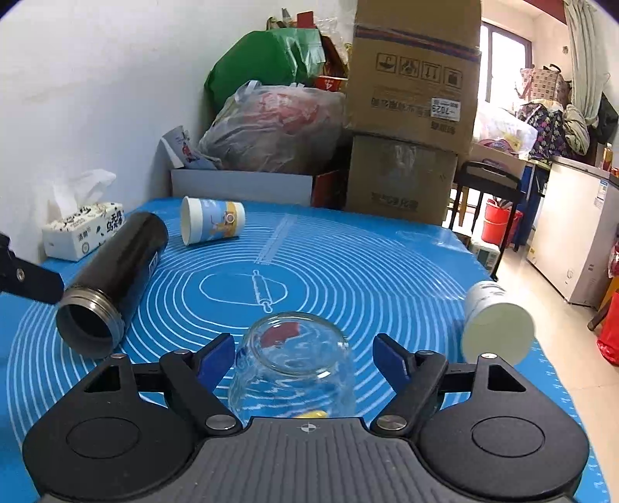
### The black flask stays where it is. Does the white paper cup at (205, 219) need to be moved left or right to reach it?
left

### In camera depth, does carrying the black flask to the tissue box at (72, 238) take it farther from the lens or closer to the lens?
farther

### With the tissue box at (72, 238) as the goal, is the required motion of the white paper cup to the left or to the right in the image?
left

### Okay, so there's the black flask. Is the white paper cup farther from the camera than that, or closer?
farther

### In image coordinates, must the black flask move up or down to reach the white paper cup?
up

